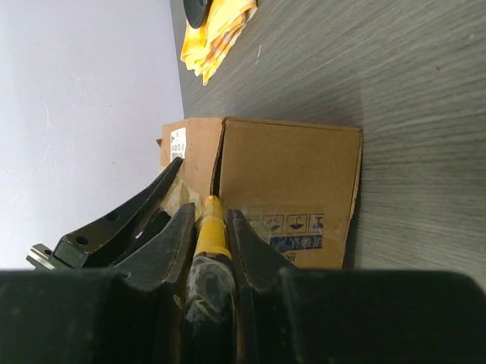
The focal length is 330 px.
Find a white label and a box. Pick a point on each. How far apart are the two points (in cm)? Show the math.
White label: at (178, 137), depth ≈ 28.5 cm
Box: at (288, 173), depth ≈ 19.3 cm
Difference across the image ≈ 8.2 cm
Depth difference = 28.5 - 19.3 = 9.2 cm
Straight-line distance = √(difference across the image² + depth difference²) = √(8.2² + 9.2²) = 12.3 cm
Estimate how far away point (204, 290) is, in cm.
7.5
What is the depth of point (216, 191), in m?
0.193
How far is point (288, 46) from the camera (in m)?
0.272
